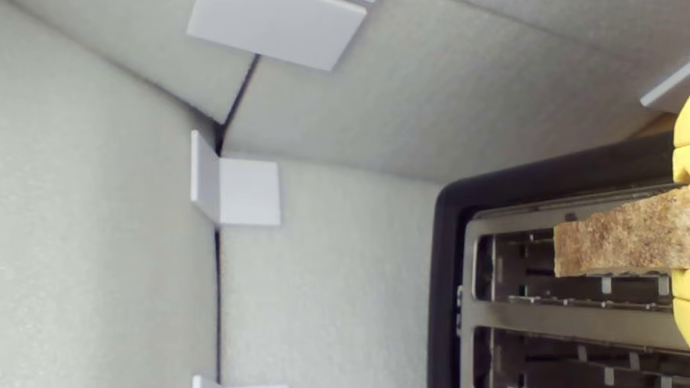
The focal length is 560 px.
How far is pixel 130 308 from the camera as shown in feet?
1.331

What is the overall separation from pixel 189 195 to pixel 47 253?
0.165 metres

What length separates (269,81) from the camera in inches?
21.51

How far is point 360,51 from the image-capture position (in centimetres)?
52.1

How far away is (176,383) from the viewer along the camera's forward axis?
41.8 cm

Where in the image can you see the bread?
(660,234)

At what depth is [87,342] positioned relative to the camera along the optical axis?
36.3 centimetres

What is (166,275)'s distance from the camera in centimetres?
45.3

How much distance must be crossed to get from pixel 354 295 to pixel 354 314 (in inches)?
0.81

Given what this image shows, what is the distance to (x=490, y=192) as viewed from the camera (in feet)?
1.550

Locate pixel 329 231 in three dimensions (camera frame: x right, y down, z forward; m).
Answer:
(-0.017, 0.040, 0.605)

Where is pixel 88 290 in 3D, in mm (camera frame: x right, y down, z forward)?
(-170, 64, 382)

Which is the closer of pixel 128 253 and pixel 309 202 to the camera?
pixel 128 253

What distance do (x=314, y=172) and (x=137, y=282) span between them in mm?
266

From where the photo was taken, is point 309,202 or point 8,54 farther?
point 309,202

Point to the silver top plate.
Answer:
(581, 320)

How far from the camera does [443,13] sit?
491mm

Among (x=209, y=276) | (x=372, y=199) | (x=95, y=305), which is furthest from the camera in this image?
(x=372, y=199)

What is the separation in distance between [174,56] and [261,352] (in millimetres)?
272
